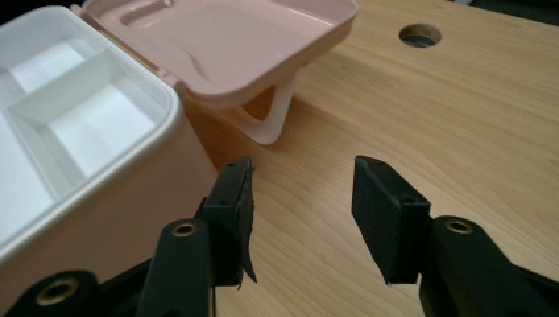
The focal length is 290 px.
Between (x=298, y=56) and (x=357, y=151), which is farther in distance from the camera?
(x=357, y=151)

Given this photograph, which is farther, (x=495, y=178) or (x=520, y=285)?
(x=495, y=178)

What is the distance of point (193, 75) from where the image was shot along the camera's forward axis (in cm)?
19.9

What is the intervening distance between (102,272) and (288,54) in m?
0.184

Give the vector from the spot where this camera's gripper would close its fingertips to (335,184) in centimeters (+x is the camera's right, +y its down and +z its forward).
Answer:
(4.3, 1.7, 15.2)

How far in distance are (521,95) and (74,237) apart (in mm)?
392

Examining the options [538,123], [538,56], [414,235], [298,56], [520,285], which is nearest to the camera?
[520,285]

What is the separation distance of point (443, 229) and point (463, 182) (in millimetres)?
219

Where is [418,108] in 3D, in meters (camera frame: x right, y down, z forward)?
(0.146, -0.051, 0.298)

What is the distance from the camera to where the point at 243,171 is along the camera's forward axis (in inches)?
3.69

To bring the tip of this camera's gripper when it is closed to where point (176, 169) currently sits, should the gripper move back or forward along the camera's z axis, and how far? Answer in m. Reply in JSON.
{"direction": "forward", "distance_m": 0.064}

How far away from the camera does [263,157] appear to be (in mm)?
291

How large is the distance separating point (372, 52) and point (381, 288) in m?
0.273

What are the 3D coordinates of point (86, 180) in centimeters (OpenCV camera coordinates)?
(-9.3, 1.1, 13.8)

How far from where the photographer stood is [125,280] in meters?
0.064

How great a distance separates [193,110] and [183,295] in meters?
0.314

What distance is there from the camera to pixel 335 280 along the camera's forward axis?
0.219 m

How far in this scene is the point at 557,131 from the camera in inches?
10.30

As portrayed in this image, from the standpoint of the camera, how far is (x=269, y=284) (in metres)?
0.223

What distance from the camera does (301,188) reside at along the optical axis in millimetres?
267

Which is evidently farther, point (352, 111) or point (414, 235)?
point (352, 111)

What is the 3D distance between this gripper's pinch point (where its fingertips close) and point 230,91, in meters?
0.091

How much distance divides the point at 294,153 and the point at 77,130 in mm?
182

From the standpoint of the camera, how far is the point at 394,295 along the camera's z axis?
209mm

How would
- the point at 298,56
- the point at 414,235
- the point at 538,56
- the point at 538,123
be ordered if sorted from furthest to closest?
1. the point at 538,56
2. the point at 538,123
3. the point at 298,56
4. the point at 414,235

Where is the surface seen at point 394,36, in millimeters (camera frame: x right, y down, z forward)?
(149, -157, 367)

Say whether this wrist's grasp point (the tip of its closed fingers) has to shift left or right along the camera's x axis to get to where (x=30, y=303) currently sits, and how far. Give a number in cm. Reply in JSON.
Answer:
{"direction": "left", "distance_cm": 5.4}
